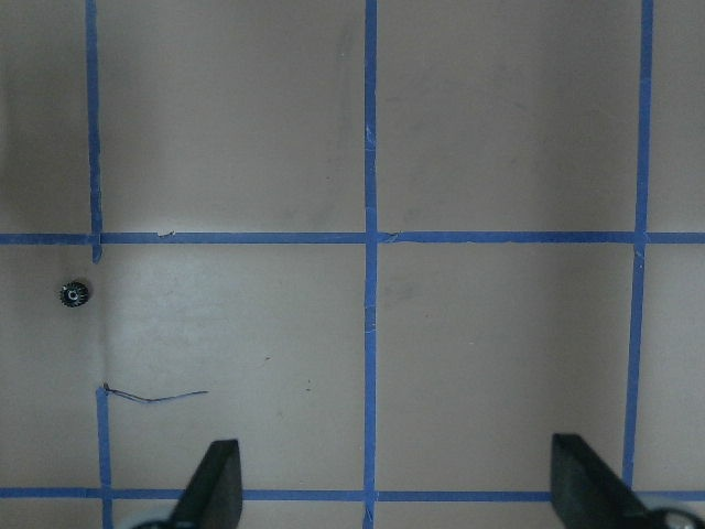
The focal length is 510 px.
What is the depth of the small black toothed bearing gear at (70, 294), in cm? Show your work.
Real size: about 2.4 cm
Edge pixels: (60, 294), (88, 294)
Apparent size = 88 - 60 = 28 px
Distance from the camera = focal length * real size / apparent size = 510 * 2.4 / 28 = 43.7 cm
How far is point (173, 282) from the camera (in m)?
0.463
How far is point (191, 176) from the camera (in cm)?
45.5
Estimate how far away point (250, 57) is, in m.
0.446
